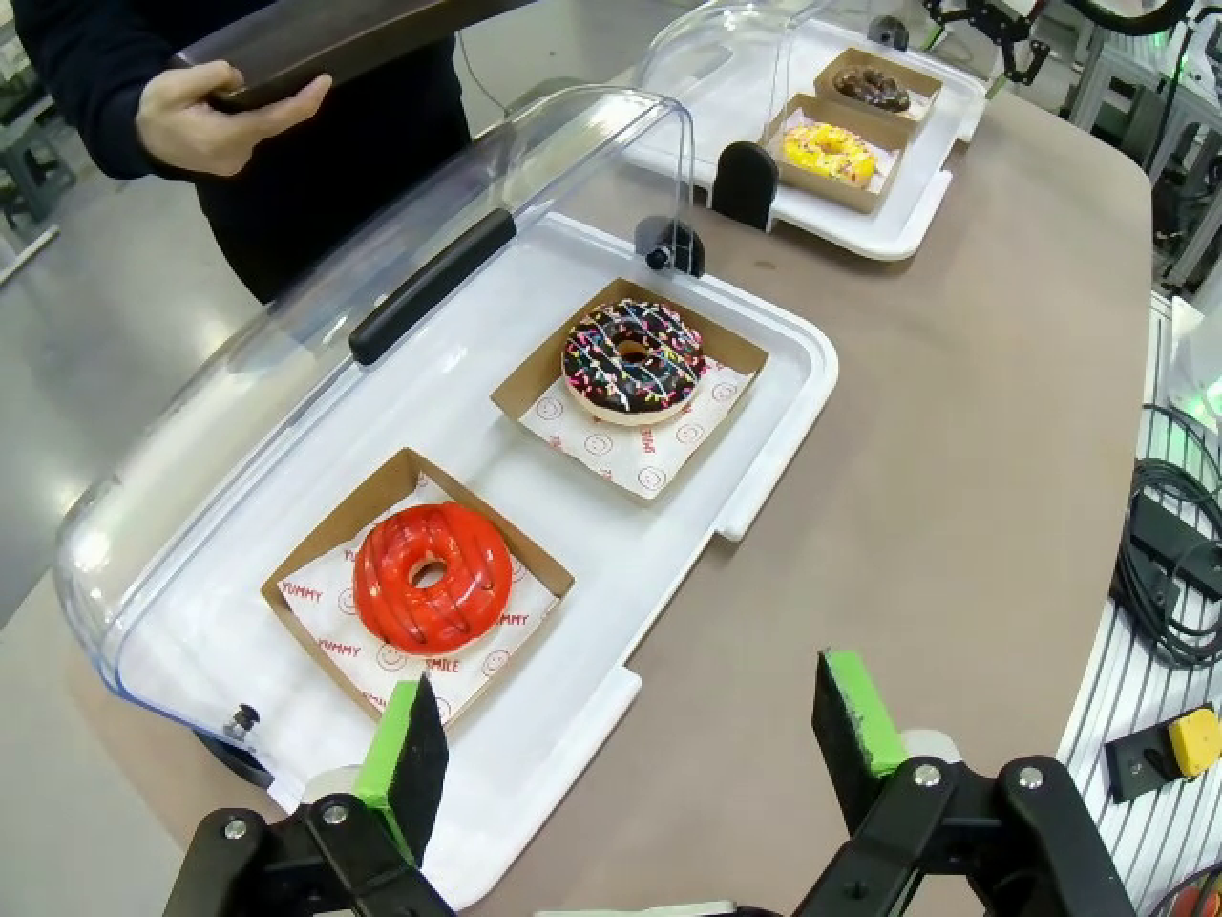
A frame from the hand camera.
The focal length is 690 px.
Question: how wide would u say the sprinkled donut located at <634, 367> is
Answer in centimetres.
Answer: 9.1 cm

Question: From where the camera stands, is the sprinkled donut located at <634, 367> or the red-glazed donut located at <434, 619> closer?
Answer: The red-glazed donut

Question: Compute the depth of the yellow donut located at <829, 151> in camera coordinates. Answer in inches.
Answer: 23.3 in

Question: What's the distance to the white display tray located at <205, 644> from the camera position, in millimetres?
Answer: 378 mm

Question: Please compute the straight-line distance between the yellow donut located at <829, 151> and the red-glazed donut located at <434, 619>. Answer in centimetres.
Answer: 54.3 cm

